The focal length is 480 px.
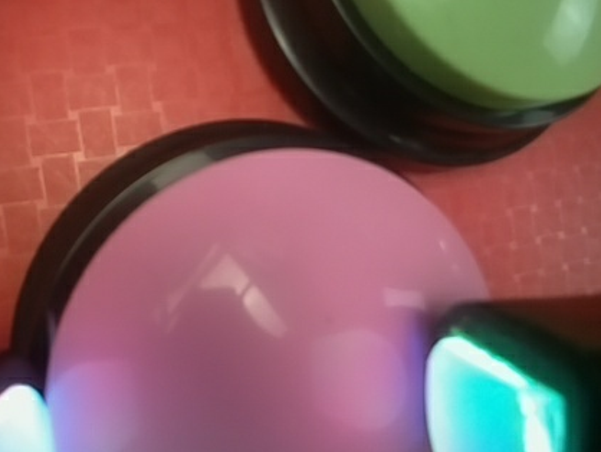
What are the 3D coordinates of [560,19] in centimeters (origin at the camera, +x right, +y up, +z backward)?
(4.5, 3.5, -8.2)

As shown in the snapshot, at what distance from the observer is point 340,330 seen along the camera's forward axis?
0.240ft

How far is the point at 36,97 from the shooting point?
85mm

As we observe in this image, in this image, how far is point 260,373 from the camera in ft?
0.227

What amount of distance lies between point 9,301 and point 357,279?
6.5cm

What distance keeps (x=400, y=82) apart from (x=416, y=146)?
0.065 ft

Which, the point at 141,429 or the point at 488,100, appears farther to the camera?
the point at 488,100

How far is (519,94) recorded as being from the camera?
82 mm

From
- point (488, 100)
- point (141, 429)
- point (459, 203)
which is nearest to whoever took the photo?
point (141, 429)

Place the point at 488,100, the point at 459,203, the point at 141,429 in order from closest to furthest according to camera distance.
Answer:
the point at 141,429 < the point at 488,100 < the point at 459,203

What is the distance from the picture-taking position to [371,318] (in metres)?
0.075

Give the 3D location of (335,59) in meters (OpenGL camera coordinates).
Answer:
(0.007, 0.030, -0.086)

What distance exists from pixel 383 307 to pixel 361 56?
0.139 feet

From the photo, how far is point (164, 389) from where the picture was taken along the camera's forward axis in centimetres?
6.5

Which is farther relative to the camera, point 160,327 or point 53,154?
point 53,154

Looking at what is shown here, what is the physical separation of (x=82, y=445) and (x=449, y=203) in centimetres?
9.1

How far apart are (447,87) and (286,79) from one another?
3.4cm

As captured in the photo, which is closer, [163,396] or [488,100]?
[163,396]

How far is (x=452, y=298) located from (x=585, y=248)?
0.227ft

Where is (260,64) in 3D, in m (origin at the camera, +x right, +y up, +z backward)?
(-0.008, 0.034, -0.099)

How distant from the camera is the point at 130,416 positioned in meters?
0.064

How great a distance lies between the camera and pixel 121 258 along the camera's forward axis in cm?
6.3

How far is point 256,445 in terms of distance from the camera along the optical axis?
0.069 m
